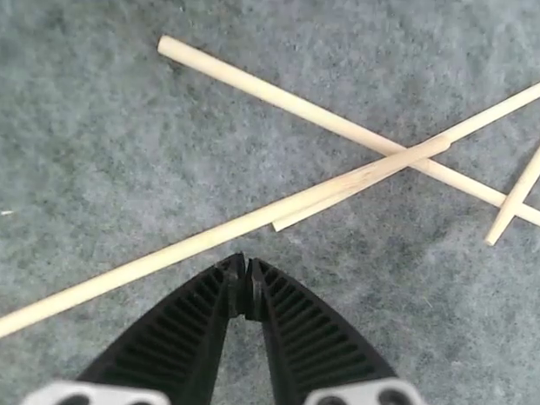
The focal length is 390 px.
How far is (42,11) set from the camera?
0.122 metres

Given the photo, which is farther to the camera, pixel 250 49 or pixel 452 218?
pixel 452 218

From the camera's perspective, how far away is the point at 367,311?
154 millimetres

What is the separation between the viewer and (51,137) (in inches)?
4.92

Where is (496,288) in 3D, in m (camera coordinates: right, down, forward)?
(0.098, 0.037, 0.168)

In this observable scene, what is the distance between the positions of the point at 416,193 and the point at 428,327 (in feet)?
0.183

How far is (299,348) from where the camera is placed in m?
0.090

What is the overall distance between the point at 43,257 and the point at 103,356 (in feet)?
0.193

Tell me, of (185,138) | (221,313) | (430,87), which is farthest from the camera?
(430,87)

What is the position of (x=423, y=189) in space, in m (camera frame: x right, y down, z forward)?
(0.063, -0.005, 0.159)

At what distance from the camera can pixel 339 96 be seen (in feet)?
0.486

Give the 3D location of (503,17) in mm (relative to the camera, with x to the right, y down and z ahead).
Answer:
(98, -77, 163)

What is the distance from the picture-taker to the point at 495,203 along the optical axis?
6.44 inches

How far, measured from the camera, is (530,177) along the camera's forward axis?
0.163 m

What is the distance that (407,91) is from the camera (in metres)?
0.155

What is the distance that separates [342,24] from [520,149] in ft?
0.309

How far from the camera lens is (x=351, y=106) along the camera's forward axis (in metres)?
0.150

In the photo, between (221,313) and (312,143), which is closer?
(221,313)

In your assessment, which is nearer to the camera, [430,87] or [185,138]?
[185,138]

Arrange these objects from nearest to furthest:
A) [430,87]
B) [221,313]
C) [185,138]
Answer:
[221,313]
[185,138]
[430,87]

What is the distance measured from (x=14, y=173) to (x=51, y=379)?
67mm

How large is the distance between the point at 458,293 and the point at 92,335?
5.57 inches

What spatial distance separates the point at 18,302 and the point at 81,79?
0.240 feet
